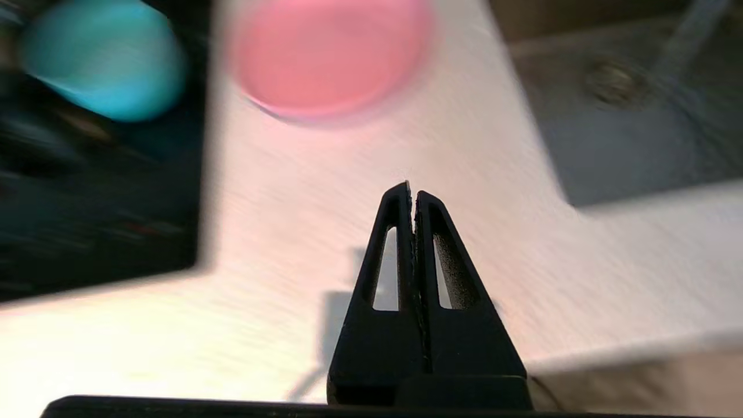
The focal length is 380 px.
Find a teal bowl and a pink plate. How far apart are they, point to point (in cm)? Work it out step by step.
Teal bowl: pixel (101, 51), depth: about 36.5 cm
Pink plate: pixel (328, 53), depth: about 39.3 cm
Offset in the image plane: about 21.8 cm
Depth offset = 39.3 - 36.5 = 2.8 cm
Straight-line distance = sqrt(offset in the image plane^2 + depth offset^2) = sqrt(21.8^2 + 2.8^2) = 22.0 cm
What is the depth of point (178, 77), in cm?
38.0
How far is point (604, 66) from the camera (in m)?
0.634
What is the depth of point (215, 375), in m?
0.268
